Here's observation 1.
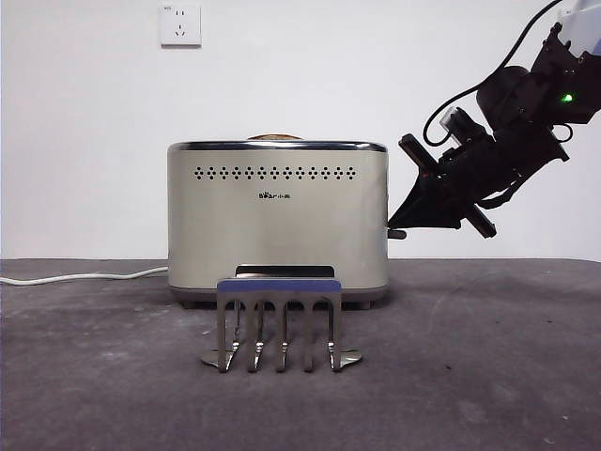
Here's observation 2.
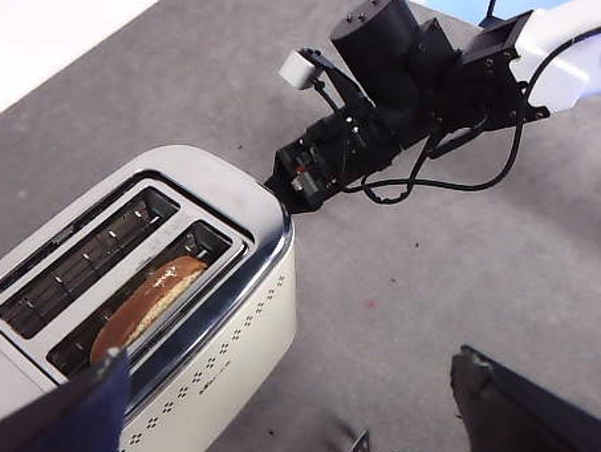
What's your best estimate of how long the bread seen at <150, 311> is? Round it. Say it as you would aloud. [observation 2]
Ten centimetres.

